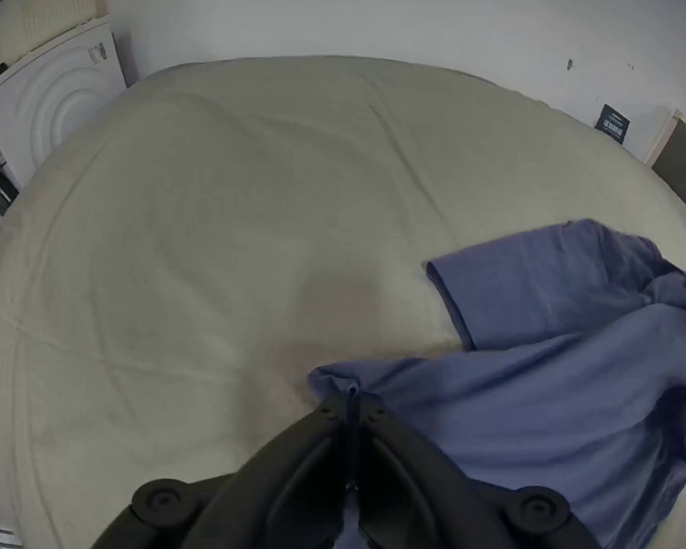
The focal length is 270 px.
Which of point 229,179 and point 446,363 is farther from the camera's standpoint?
point 229,179

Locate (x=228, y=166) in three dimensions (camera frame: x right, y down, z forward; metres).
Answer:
(-0.109, -0.103, 0.224)

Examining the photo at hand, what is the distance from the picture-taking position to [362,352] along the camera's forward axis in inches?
5.38

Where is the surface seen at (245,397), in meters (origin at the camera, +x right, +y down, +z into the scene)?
(-0.051, 0.063, 0.122)

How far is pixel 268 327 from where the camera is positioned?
0.14 m

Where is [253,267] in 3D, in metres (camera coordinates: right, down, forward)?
(-0.057, -0.004, 0.163)

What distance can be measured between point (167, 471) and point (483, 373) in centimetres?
18.6

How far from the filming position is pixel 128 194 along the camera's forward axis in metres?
0.21

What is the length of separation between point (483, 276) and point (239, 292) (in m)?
0.16

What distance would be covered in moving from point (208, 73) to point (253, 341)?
73.3 centimetres

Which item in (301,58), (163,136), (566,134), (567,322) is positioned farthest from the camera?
(301,58)

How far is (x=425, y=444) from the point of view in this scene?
0.223ft

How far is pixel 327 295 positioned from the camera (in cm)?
15.5

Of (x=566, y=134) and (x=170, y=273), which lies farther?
(x=566, y=134)

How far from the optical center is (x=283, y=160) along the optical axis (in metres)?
0.23

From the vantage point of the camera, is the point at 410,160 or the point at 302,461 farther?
the point at 410,160

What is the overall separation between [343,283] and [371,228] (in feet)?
0.16

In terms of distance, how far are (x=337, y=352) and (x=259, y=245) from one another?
8.9cm

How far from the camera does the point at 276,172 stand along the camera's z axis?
0.711 feet

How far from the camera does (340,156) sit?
9.16 inches

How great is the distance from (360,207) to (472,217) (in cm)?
9.3

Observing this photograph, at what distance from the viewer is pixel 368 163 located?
228 mm

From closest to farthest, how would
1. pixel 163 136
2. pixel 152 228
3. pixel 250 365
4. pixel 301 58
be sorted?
pixel 250 365
pixel 152 228
pixel 163 136
pixel 301 58
